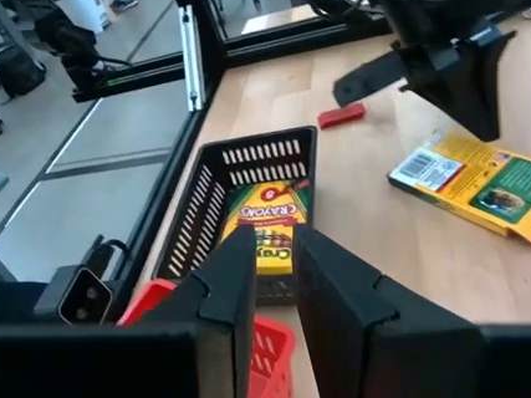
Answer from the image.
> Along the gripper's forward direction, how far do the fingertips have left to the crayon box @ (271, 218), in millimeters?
Approx. 210 mm
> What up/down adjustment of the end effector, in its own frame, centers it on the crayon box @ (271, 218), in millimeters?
100 mm down
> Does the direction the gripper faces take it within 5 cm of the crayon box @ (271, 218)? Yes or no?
No
